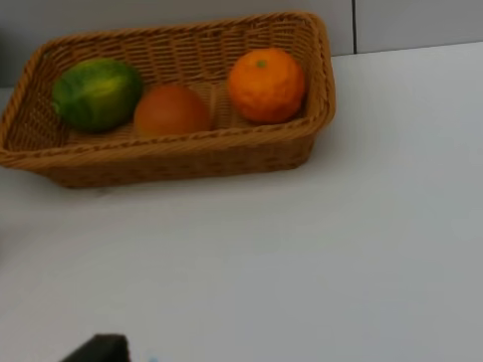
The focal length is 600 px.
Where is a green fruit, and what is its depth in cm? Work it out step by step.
Position in the image: (99, 92)
Opposite edges: (55, 109), (141, 80)
Size in pixels = sqrt((141 - 55)**2 + (109 - 80)**2) = 91 px
Actual size ~ 8.5 cm
Distance from the camera = focal length * actual size / size in pixels = 600 * 8.5 / 91 = 56.0 cm
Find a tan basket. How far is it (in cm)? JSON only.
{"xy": [193, 56], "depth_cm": 65.8}
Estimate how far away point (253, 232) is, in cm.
52.1
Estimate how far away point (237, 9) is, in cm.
65.4
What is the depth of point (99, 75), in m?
0.575
